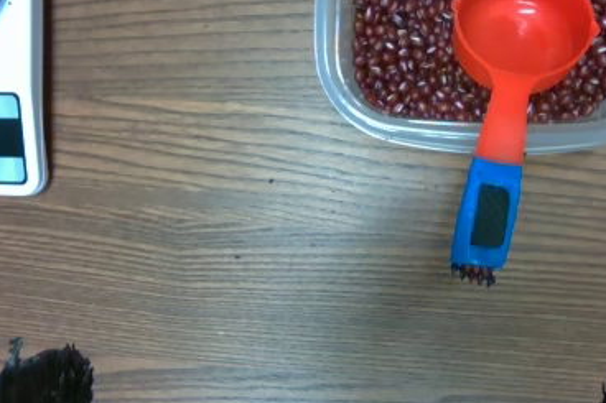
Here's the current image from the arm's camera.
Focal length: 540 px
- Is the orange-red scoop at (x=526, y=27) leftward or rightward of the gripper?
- right
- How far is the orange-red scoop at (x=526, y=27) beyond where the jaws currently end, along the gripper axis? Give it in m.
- approx. 0.208 meters
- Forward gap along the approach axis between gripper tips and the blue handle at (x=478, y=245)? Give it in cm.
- approx. 11.7 centimeters
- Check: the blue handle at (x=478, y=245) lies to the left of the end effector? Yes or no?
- no
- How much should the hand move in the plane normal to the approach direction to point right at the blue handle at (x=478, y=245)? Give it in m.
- 0.051 meters right and 0.043 meters down
